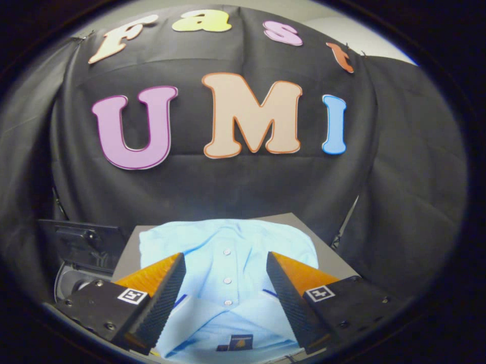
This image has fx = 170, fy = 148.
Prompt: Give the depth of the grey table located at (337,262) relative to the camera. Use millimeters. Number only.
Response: 199

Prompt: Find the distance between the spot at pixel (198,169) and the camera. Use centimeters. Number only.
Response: 50.7

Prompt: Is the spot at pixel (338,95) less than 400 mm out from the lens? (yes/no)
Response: No.

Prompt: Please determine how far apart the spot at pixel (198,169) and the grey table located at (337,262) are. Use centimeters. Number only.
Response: 46.3

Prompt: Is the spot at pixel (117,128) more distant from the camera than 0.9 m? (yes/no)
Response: No.

